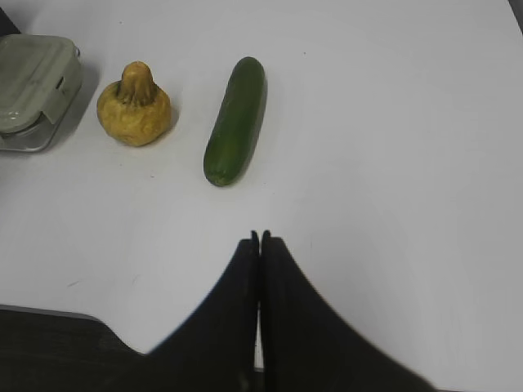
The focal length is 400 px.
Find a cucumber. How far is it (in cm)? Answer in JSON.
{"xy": [235, 119], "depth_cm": 39.8}
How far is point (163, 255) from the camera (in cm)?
35.8
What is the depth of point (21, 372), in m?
0.30
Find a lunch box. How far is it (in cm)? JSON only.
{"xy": [32, 90], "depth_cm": 39.6}
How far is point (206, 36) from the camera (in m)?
0.54
